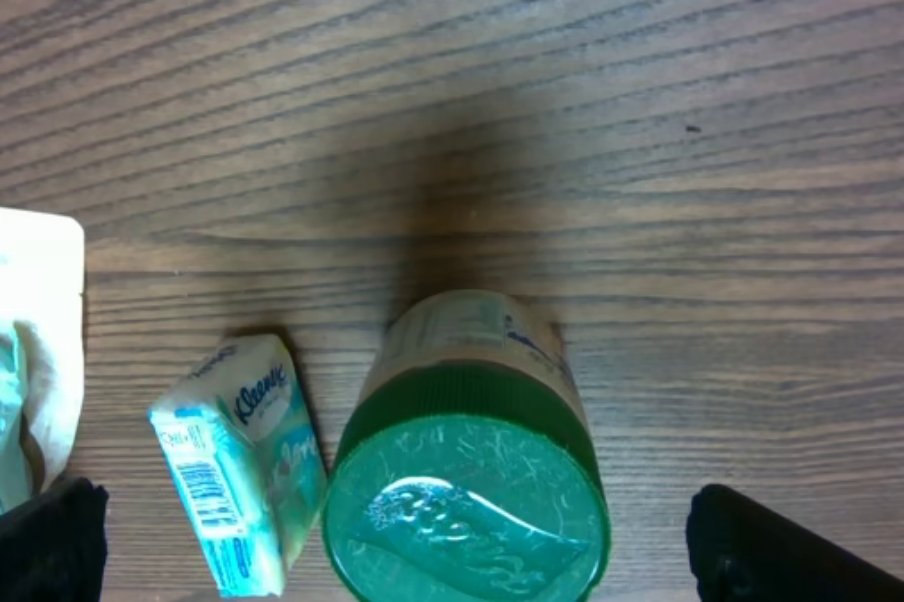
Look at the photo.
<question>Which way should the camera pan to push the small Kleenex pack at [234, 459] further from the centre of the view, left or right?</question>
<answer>Right.</answer>
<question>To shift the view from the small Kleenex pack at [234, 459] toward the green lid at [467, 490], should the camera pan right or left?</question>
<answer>Right.</answer>
